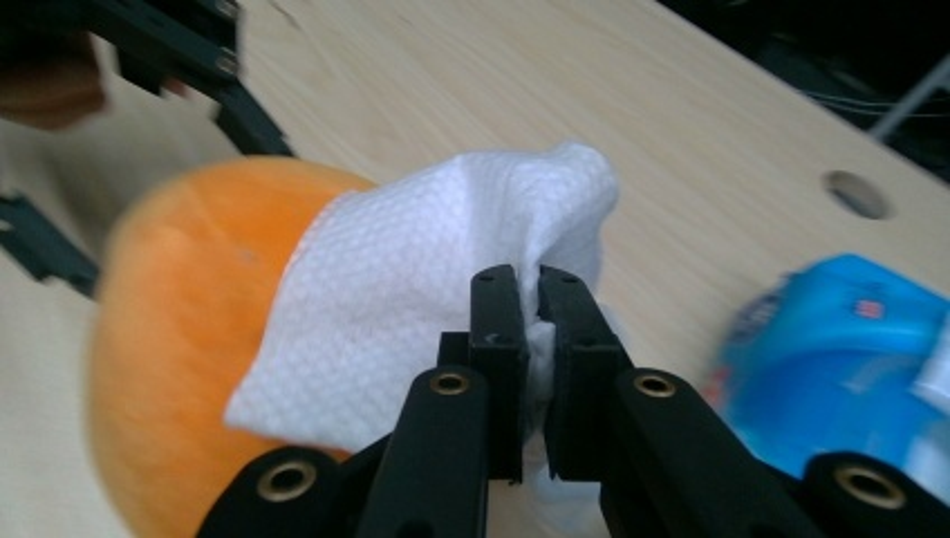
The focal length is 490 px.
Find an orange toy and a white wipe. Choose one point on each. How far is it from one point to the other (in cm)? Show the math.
Orange toy: pixel (202, 245), depth ≈ 13.7 cm
White wipe: pixel (511, 207), depth ≈ 11.4 cm
Difference in the image plane ≈ 8.6 cm
Depth difference = 13.7 - 11.4 = 2.3 cm
Total distance = √(difference in the image plane² + depth difference²) = √(8.6² + 2.3²) = 8.9 cm
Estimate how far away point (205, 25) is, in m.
0.176
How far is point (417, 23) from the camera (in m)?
0.394
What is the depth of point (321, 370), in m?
0.105
